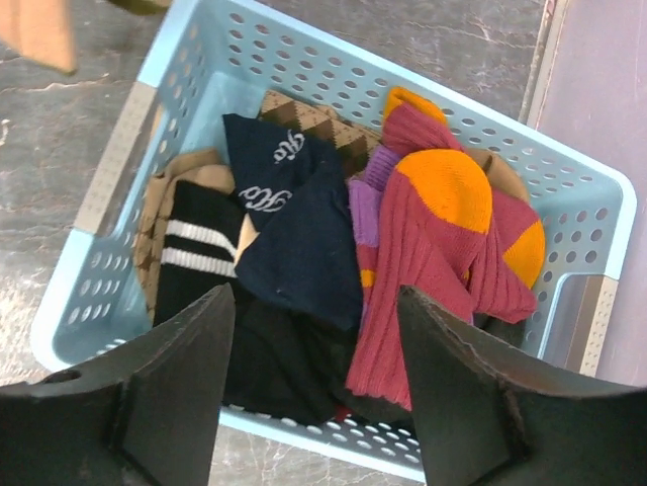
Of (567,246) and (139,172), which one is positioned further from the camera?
(567,246)

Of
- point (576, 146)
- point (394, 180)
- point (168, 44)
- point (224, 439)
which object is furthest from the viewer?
point (576, 146)

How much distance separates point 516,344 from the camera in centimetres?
29.6

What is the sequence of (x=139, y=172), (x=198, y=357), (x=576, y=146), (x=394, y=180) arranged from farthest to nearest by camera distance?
(x=576, y=146), (x=394, y=180), (x=139, y=172), (x=198, y=357)

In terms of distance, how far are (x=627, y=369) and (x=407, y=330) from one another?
19.0cm

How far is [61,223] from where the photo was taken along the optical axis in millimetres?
281

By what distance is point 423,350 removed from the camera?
11.0 centimetres

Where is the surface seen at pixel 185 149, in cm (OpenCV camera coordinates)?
(-9.3, -6.3, 29.3)

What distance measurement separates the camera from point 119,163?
0.692 feet

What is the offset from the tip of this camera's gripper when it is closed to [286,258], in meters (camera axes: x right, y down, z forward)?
(-0.018, -0.008, 0.101)

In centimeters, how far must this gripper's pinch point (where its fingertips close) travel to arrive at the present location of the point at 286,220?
11.1

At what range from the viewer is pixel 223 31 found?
258 mm

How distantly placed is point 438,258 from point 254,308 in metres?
0.114

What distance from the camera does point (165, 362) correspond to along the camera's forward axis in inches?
3.26

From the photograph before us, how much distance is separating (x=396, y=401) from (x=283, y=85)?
0.213m

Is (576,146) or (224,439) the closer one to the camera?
(224,439)

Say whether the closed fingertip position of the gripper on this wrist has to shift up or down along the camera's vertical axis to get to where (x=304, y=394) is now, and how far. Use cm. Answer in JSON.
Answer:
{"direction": "down", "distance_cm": 6.6}

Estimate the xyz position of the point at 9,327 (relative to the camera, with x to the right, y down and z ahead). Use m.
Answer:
(-0.197, 0.053, 0.270)

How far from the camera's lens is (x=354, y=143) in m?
0.307

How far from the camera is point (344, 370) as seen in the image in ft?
0.870

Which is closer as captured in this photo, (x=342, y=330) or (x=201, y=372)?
(x=201, y=372)

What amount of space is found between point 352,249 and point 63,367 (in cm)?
15.7

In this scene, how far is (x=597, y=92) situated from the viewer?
33.6 centimetres

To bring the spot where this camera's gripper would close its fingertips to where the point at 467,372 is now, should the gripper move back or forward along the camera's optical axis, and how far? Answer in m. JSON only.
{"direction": "back", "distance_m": 0.070}

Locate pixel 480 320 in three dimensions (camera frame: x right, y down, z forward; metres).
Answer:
(0.104, 0.051, 0.288)

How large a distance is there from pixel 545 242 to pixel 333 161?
0.559 ft

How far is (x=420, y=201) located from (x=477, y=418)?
21.5 centimetres
